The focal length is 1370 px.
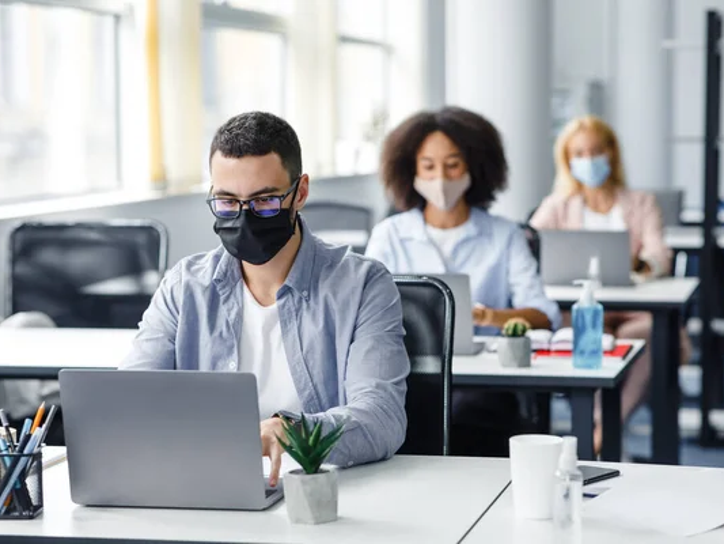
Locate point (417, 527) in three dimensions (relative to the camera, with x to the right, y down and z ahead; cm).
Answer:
(7, 34, 182)

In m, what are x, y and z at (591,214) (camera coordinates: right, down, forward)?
(0.91, -0.23, 5.45)

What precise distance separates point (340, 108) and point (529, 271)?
5.09 m

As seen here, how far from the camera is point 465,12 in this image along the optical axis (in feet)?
21.6

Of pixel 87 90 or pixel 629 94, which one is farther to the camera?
pixel 629 94

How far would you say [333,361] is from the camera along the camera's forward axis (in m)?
2.39

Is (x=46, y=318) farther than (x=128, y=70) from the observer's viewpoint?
No

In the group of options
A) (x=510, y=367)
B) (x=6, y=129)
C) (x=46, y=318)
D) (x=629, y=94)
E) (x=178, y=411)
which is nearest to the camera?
(x=178, y=411)

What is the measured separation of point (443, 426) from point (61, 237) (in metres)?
1.95

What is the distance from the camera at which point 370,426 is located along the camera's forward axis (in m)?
2.16

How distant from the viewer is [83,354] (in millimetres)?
3344

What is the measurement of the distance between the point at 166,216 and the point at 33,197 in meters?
0.80

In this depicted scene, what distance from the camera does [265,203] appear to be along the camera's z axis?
2.32 metres

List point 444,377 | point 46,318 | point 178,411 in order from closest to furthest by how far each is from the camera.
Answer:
point 178,411, point 444,377, point 46,318

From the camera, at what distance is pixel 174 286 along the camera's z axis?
2.46 metres

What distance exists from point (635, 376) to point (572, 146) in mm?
997

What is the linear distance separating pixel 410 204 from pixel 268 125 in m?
1.78

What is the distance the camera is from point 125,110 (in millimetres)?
5809

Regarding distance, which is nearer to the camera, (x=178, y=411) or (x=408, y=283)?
(x=178, y=411)

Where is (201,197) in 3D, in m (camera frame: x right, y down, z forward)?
(-0.73, -0.34, 6.28)

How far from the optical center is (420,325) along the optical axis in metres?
2.60

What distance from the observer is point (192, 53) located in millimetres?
5863

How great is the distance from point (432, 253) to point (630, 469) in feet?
6.21
